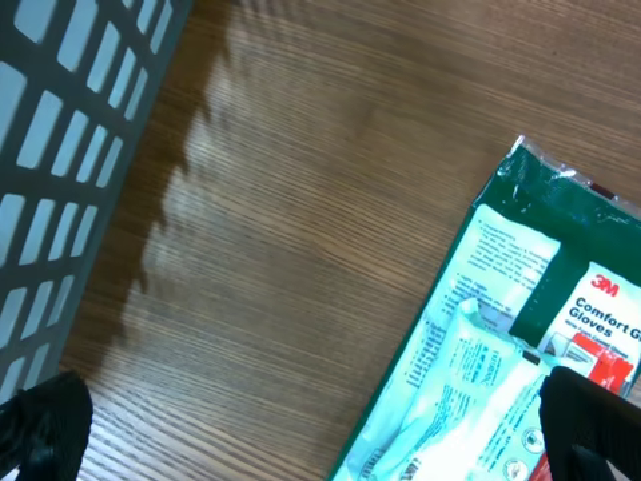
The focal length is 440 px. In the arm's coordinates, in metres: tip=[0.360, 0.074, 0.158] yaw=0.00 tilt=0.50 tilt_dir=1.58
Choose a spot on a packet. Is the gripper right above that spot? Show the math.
Packet: pixel (577, 269)
Where the gripper would land: (315, 308)
Offset right in the picture: about 0.154 m
Offset up in the picture: about 0.026 m
Picture right, in the arm's axes = (cos(yaw), sin(yaw)) = (cos(0.00), sin(0.00)) = (1.000, 0.000)
Picture up, in the arm's axes = (-sin(yaw), cos(yaw)) = (0.000, 1.000)
Move = offset right * picture right + offset up * picture up = 0.154 * (1.000, 0.000) + 0.026 * (0.000, 1.000) = (0.154, 0.026) m
Target = tip + move = (0.360, 0.074) + (0.154, 0.026) = (0.514, 0.100) m
Distance to move = sqrt(0.154^2 + 0.026^2) = 0.156 m
Lined up (within 0.02 m)? 0.156 >= 0.02, so no
